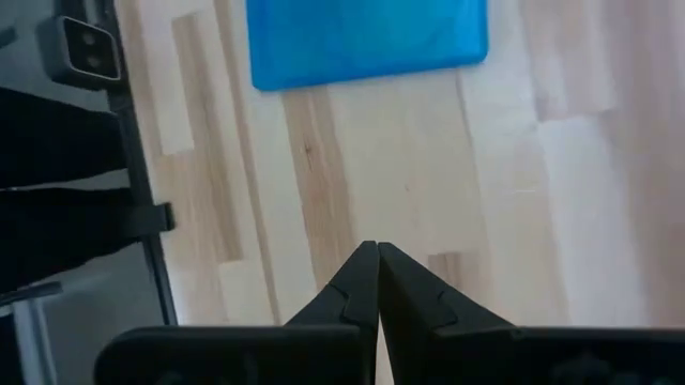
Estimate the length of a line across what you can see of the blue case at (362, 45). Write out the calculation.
Real size: about 17.5 cm
Edges: (249, 45), (487, 45)
Size in pixels = 487 - 249 = 238 px
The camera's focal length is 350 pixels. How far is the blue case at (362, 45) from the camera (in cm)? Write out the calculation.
Depth = focal length * real size / size in pixels = 350 * 17.5 / 238 = 25.7 cm
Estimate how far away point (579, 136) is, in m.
0.226
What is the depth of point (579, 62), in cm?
22.2
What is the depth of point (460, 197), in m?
0.247
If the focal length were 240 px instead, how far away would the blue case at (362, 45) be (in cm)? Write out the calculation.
Depth = focal length * real size / size in pixels = 240 * 17.5 / 238 = 17.6 cm
